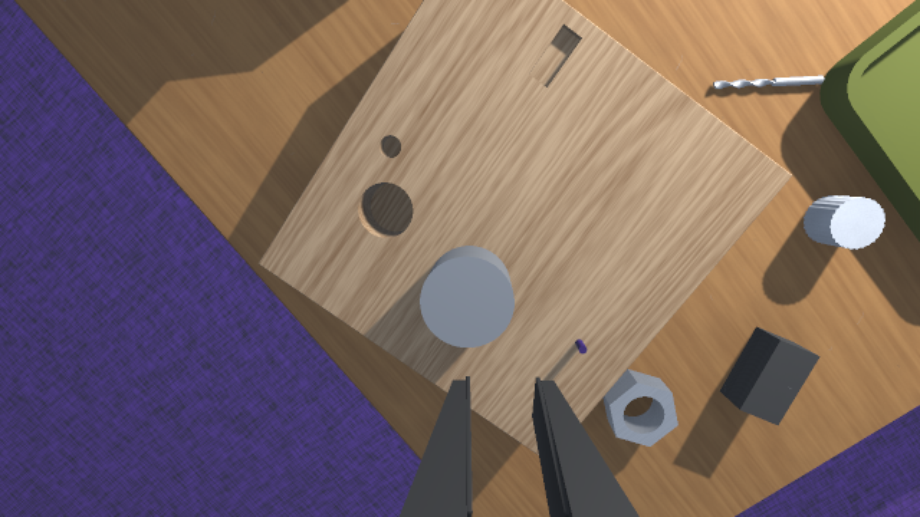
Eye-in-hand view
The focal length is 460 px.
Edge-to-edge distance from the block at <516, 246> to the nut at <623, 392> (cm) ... 2.3
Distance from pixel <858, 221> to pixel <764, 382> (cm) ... 10.4
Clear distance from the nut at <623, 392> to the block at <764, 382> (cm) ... 3.6
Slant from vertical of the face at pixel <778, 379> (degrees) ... 90
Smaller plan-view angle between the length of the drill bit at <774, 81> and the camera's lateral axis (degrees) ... 2
